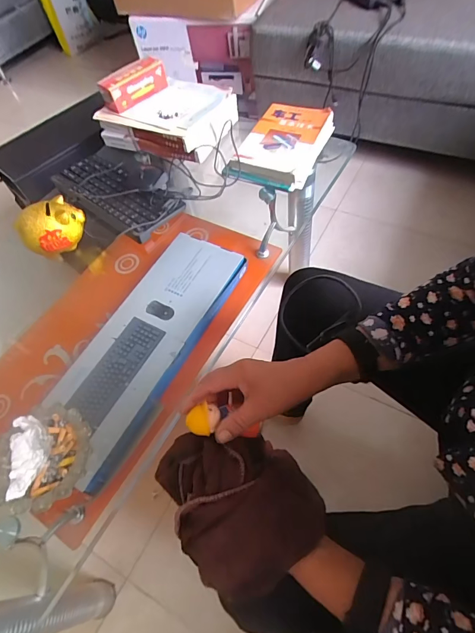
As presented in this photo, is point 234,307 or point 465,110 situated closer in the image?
point 234,307

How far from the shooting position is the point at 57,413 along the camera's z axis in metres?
0.505

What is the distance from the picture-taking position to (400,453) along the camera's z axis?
925mm

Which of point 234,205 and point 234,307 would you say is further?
point 234,205

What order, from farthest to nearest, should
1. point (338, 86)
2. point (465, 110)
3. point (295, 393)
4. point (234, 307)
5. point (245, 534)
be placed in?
point (338, 86) → point (465, 110) → point (234, 307) → point (295, 393) → point (245, 534)

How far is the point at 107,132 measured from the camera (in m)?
0.904

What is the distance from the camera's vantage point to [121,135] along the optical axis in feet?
2.901

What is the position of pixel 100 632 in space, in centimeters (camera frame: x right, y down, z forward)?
(-28.4, 65.6, 75.3)

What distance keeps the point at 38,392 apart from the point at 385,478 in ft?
2.711

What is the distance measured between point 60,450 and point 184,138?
0.651 m

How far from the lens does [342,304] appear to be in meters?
0.552

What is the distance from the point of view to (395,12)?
118.0cm

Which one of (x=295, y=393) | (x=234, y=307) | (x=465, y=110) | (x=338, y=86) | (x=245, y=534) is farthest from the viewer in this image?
(x=338, y=86)

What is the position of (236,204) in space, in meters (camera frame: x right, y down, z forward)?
(-0.005, -0.384, 1.245)

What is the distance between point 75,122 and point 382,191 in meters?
1.101

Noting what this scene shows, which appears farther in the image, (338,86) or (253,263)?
(338,86)

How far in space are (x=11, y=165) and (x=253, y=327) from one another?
88.6cm

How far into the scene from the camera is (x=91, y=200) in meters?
0.774

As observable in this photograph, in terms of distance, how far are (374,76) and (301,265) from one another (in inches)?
27.50

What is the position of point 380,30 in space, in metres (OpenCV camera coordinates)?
(0.469, -0.936, 1.188)

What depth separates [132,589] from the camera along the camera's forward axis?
78.6 cm

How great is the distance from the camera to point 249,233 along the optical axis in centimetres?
134.9

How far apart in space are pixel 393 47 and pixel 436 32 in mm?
129
